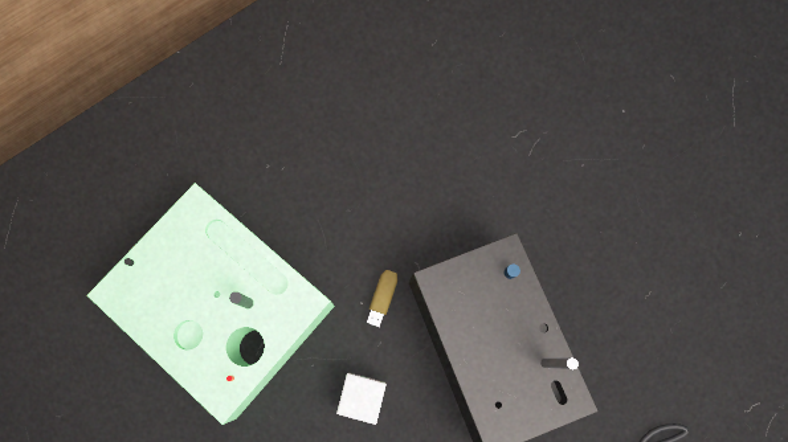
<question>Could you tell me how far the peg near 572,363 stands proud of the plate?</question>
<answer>0.061m.</answer>
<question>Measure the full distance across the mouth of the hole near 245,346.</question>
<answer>0.032m.</answer>
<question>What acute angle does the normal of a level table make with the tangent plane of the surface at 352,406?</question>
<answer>90°.</answer>
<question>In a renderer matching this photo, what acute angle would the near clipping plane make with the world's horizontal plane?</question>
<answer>14°.</answer>
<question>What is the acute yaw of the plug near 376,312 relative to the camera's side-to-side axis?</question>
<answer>71°.</answer>
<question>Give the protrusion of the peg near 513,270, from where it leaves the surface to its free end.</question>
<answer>0.012m.</answer>
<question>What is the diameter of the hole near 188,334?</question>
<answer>0.024m.</answer>
